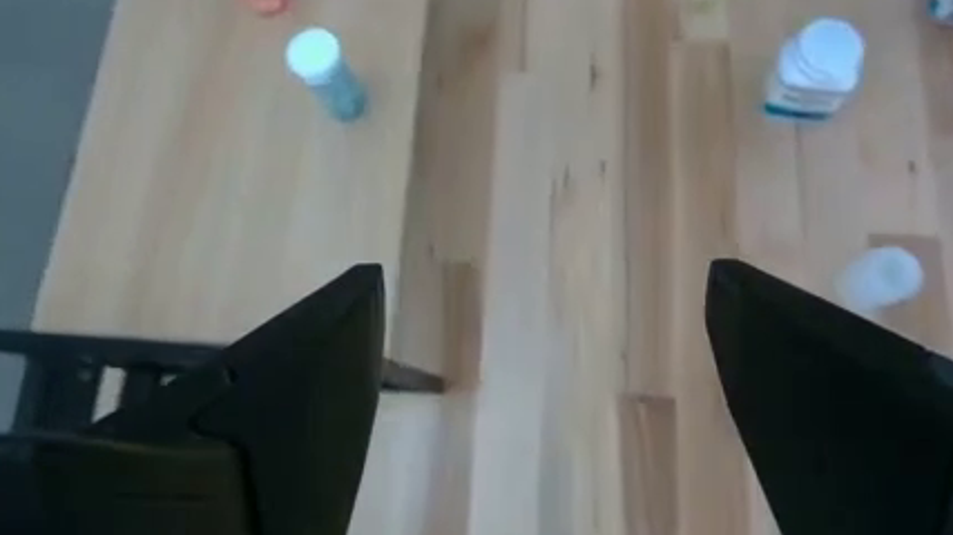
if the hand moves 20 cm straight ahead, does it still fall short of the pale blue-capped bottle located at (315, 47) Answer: Yes
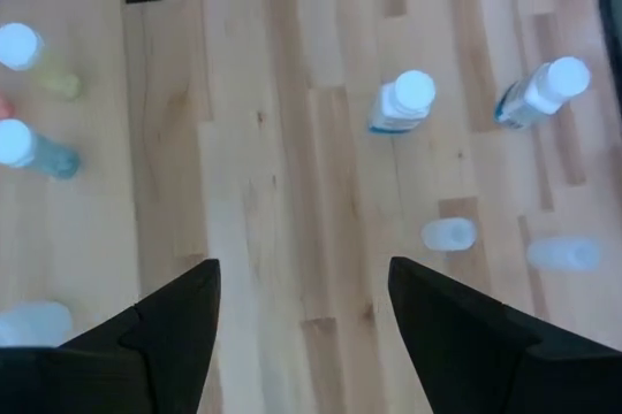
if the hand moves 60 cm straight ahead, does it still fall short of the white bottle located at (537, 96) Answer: No
